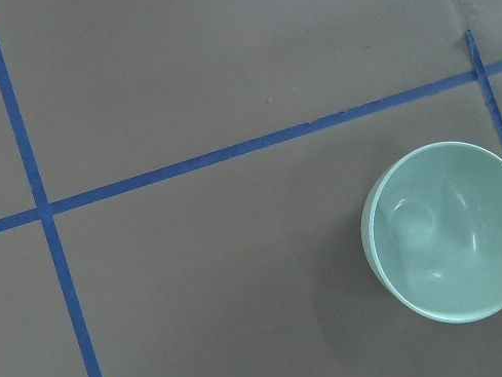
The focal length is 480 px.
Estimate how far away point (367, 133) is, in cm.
41.8
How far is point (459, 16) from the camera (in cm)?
43.4
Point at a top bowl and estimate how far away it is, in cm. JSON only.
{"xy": [437, 219], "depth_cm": 40.6}
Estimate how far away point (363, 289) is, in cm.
40.7
